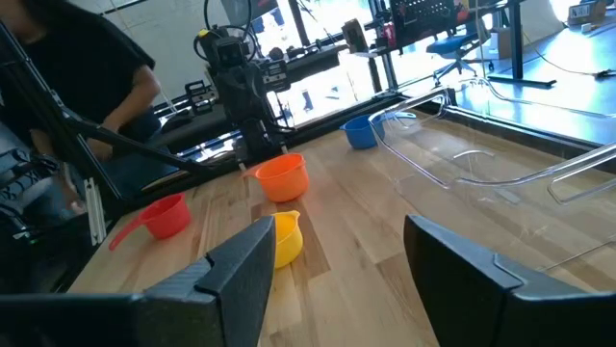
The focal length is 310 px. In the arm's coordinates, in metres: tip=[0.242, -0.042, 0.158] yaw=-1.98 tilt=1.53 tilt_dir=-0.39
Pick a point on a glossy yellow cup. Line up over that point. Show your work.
Glossy yellow cup: pixel (290, 239)
Where the gripper would land: below the image
Gap right in the image ≈ -0.085 m
Gap up in the image ≈ 0.215 m
Image right, in the arm's axes = (cos(yaw), sin(yaw)) = (cos(-1.98), sin(-1.98)) = (-0.398, -0.917)
Image up, in the arm's axes = (-sin(yaw), cos(yaw)) = (0.917, -0.398)
Move = gap right × image right + gap up × image up = -0.085 × (-0.398, -0.917) + 0.215 × (0.917, -0.398) = (0.231, -0.008) m
Target = tip + move = (0.242, -0.042) + (0.231, -0.008) = (0.473, -0.050) m
Length of the move = √(0.231² + (-0.008)²) = 0.231 m
Already lined up (within 0.02 m)? 0.231 ≥ 0.02, so no
